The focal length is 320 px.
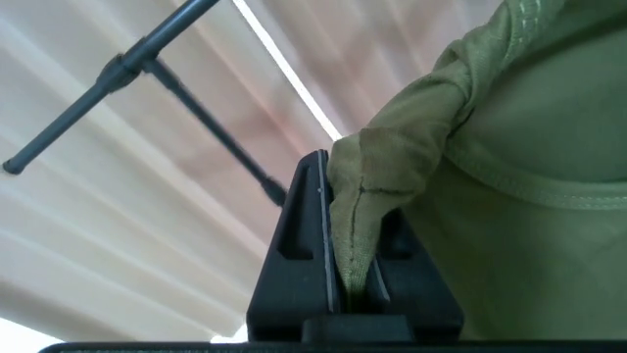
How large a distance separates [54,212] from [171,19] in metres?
0.82

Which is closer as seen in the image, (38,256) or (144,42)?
(144,42)

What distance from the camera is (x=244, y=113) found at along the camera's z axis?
0.79 m

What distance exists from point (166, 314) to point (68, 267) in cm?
40.0

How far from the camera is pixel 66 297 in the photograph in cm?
115.0

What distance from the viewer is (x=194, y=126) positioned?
0.79 meters

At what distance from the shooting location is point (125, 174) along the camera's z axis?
2.792ft

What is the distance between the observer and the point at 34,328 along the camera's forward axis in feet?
3.77

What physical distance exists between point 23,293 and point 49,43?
0.94 m

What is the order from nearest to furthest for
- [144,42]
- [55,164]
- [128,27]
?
[144,42] → [128,27] → [55,164]

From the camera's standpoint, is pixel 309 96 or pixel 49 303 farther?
pixel 49 303

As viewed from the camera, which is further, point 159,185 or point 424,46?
point 159,185

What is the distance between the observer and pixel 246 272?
113.3 centimetres

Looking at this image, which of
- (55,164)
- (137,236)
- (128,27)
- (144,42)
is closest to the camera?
(144,42)

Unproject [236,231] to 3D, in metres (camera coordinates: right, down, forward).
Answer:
(-0.226, 0.179, 1.014)

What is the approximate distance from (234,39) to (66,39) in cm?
32.4

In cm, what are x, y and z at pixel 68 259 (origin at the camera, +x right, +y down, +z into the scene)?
(-77.1, 27.2, 102.8)

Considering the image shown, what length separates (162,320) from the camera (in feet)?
4.25

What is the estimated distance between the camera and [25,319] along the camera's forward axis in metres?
1.13

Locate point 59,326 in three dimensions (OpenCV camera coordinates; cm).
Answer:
(-94.5, 57.6, 121.6)

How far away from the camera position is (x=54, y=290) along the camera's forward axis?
1.12m

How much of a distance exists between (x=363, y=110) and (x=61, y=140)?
730mm

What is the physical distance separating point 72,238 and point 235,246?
48.7cm
